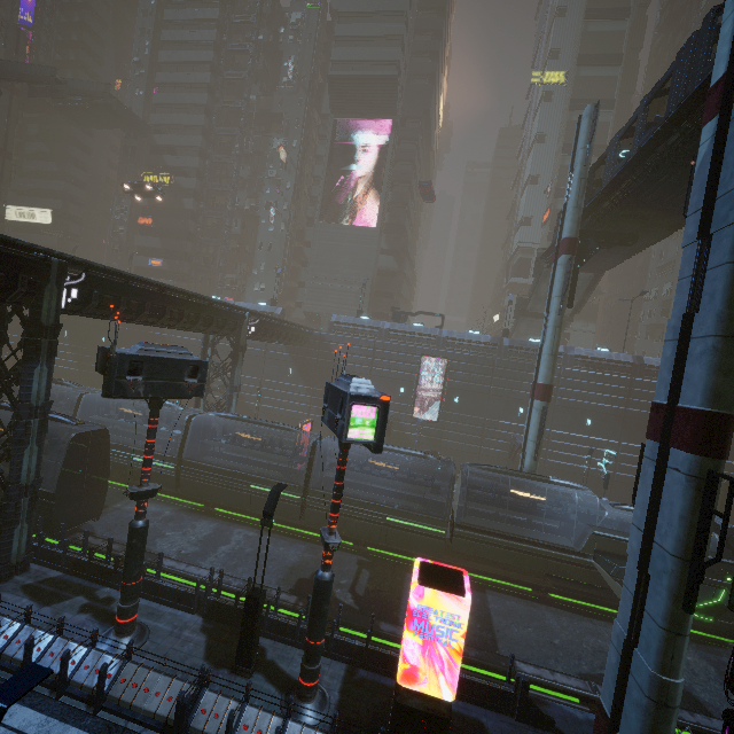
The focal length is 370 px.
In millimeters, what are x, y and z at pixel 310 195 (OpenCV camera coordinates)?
(-8377, -25301, 54156)

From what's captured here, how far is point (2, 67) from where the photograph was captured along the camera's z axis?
3791 centimetres

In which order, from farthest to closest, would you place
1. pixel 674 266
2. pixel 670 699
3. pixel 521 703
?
pixel 674 266
pixel 521 703
pixel 670 699

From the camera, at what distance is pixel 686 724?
12422 mm

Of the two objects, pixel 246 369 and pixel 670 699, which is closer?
pixel 670 699

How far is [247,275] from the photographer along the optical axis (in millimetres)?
58969

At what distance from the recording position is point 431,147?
6131cm

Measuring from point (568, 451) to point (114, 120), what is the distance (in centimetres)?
7306

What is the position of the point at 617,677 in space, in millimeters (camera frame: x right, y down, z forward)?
(6892, 8532, 10094)

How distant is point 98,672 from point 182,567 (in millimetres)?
6414

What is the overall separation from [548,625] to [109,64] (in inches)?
3776

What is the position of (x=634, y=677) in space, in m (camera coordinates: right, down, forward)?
(7.01, 8.12, 9.60)

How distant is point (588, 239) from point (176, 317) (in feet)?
81.0

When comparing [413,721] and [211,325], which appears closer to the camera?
[413,721]

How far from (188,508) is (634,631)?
75.5 ft

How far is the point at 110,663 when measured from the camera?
384 inches

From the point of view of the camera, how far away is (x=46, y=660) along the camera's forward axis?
10336 mm

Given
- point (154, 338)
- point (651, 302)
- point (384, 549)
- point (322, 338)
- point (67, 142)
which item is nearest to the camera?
point (384, 549)

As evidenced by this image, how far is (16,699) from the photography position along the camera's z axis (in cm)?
433

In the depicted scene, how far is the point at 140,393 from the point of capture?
1086 centimetres

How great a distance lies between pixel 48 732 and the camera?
8.97 m

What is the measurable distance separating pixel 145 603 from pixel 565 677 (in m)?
15.8
